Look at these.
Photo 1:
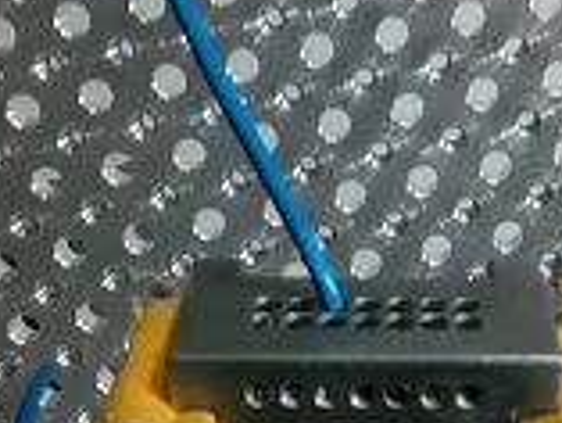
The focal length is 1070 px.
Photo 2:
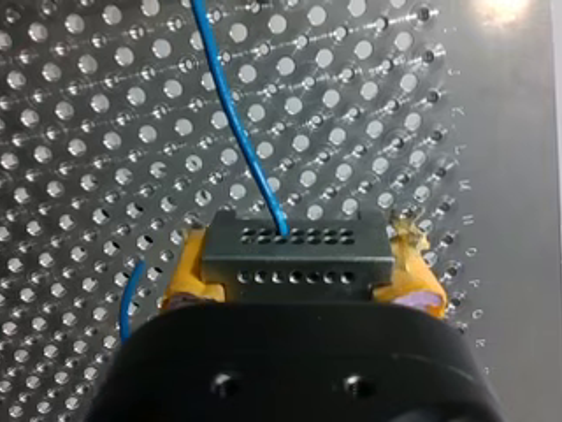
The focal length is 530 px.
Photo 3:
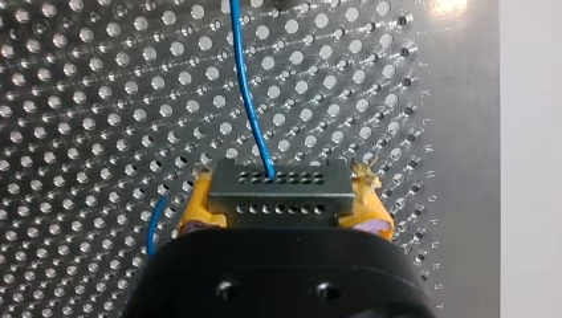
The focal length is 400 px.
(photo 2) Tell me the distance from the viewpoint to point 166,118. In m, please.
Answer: About 0.310m.
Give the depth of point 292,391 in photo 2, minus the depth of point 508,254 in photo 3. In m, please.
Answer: -0.286m.
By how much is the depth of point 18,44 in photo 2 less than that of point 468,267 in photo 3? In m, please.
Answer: 0.046m.
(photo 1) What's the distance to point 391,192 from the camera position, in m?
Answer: About 0.317m.
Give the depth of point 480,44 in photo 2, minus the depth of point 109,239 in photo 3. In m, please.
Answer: -0.070m.
